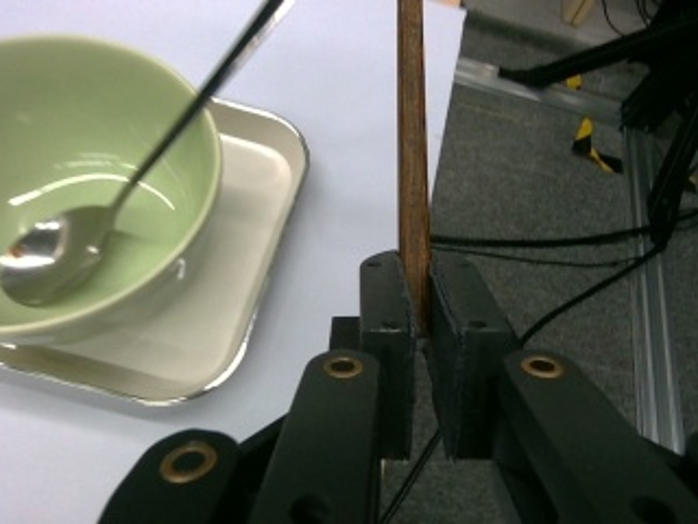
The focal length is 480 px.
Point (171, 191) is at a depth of 21.6 centimeters.
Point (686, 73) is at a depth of 103.2 centimeters.
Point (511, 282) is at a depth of 95.5 centimeters.
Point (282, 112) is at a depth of 26.9 centimeters.
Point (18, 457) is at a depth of 18.1 centimeters.
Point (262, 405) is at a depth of 19.8 centimeters.
